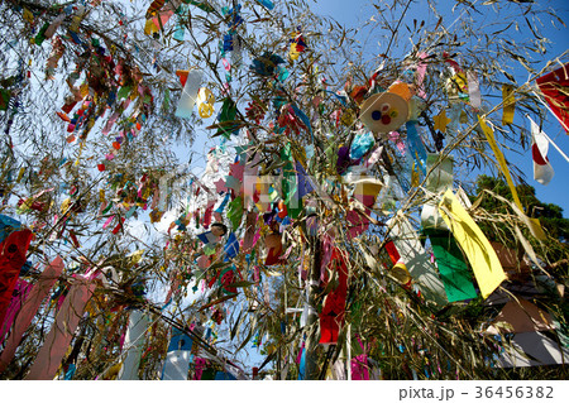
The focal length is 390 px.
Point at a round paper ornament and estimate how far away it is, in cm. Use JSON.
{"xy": [383, 113], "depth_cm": 89.6}
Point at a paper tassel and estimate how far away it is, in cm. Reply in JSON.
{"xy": [473, 244], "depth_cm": 62.9}
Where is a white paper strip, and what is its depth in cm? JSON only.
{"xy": [133, 345], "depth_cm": 87.0}
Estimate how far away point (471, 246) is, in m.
0.63
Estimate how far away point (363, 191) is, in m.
0.85
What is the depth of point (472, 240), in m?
0.63
